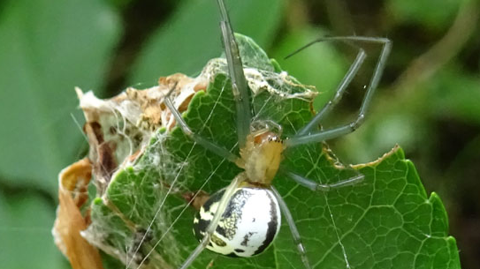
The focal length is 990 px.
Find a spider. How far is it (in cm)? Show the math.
Location: (262, 159)
Endpoints: (238, 254), (298, 49)
Size in the image = √((298 - 238)² + (254 - 49)²) = 214 px
Actual size ≈ 1.1 cm
Distance = focal length · actual size / size in the image = 990 · 1.1 / 214 = 5.1 cm
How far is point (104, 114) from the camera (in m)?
0.047
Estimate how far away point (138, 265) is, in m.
0.045
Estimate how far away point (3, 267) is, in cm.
6.4
